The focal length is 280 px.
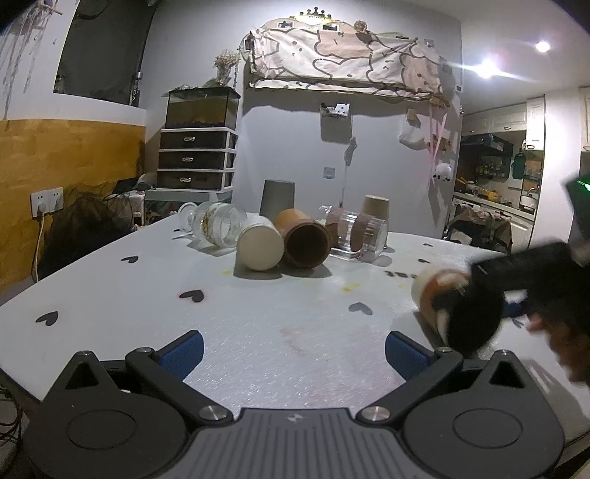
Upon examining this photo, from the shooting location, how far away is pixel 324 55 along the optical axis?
1.014m

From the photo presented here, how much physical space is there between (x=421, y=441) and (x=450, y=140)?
149.0cm

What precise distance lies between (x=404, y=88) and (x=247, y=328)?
4.387ft

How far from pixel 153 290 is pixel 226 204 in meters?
0.204

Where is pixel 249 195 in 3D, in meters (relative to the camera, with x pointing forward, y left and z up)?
(1.324, 0.221, 0.365)

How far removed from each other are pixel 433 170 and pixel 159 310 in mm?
1352

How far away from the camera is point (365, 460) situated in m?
0.045

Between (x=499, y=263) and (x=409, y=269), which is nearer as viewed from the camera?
(x=499, y=263)

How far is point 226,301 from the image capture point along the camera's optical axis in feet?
0.955

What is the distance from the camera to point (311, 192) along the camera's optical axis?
4.259 ft

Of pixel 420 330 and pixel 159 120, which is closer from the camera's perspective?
pixel 420 330

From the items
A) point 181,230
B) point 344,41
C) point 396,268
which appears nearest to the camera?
point 396,268

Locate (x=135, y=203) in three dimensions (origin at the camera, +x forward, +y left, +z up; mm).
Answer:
(1025, 689, 283)

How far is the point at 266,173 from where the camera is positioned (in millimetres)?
1281

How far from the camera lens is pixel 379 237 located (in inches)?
18.20

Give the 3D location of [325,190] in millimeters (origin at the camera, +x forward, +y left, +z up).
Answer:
(1289, -152, 382)

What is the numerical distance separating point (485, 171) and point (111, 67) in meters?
3.869

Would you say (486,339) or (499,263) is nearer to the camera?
(499,263)

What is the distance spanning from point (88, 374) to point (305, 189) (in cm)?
130.0

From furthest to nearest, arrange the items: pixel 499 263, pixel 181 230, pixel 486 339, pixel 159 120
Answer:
pixel 159 120, pixel 181 230, pixel 486 339, pixel 499 263

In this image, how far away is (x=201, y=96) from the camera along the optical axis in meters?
0.996

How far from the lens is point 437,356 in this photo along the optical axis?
0.299ft

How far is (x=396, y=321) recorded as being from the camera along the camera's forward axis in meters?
0.288
